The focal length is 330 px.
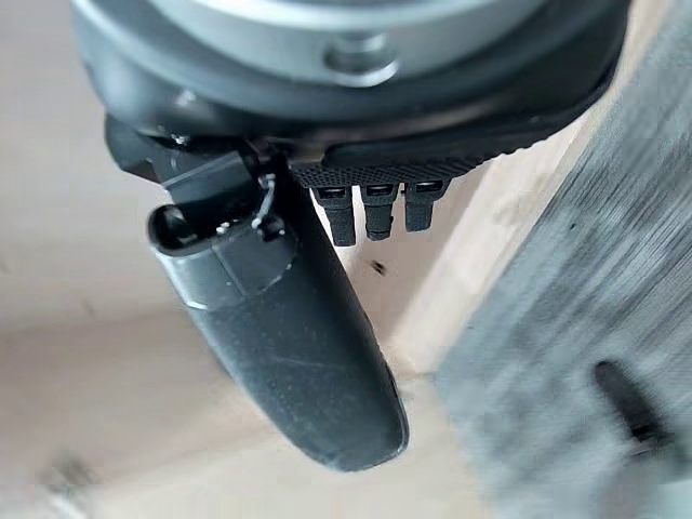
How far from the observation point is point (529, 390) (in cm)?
66.2

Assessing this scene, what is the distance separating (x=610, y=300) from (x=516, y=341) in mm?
182

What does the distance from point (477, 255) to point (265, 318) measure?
2.087 ft

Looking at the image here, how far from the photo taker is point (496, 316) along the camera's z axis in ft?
2.278

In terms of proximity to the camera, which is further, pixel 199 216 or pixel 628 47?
pixel 628 47

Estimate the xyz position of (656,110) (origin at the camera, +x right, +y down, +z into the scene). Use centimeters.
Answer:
(46.3, -23.5, 48.0)

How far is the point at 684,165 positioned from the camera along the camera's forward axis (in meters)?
0.463

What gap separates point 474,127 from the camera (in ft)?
0.179

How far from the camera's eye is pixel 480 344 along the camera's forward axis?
28.68 inches

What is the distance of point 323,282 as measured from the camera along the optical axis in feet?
0.215

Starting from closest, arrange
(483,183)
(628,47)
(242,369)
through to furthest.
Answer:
(242,369) → (628,47) → (483,183)

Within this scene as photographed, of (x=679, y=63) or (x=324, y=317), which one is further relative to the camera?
(x=679, y=63)

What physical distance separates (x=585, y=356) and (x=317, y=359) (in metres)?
0.687

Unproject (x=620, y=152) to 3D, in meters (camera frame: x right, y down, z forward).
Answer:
(0.438, -0.185, 0.519)

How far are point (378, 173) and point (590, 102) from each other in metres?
0.039

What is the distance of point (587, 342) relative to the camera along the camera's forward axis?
0.578m

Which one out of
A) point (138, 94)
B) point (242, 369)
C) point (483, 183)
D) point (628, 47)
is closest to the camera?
point (138, 94)

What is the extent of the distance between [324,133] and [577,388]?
73.2cm

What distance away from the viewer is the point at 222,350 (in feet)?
0.210

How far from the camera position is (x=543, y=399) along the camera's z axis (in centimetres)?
64.2

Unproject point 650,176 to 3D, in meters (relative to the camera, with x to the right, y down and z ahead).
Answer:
(0.465, -0.141, 0.495)

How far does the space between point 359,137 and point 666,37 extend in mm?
689

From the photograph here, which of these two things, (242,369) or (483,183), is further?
(483,183)
